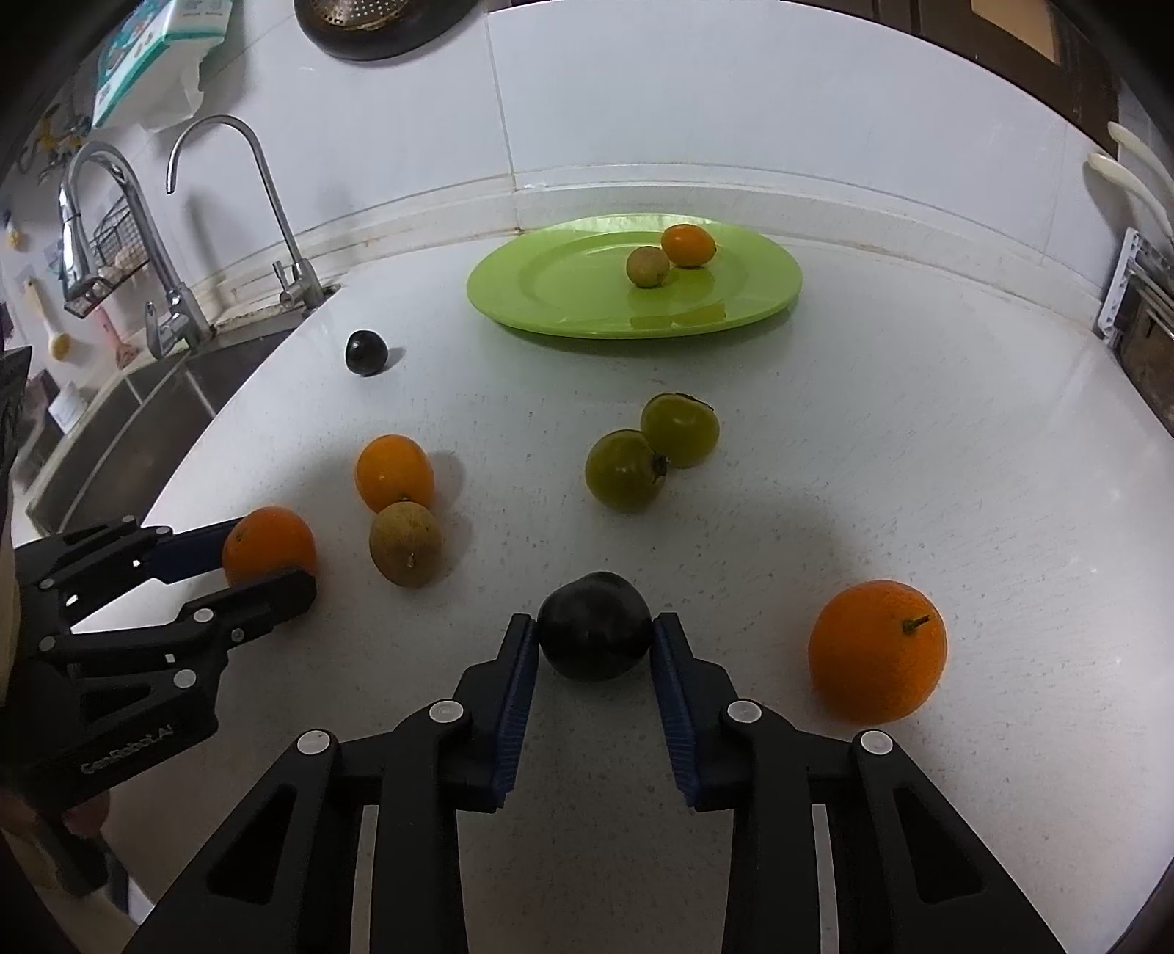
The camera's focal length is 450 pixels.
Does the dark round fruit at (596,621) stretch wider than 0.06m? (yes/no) no
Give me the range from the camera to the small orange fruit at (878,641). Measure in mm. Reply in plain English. The small orange fruit at (878,641) is at a depth of 89mm.
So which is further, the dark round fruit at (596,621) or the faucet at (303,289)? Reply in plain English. Checking the dark round fruit at (596,621) against the faucet at (303,289), the farther from the camera turns out to be the faucet.
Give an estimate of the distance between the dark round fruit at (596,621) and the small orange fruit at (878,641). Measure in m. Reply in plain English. The dark round fruit at (596,621) and the small orange fruit at (878,641) sit about 0.070m from each other.
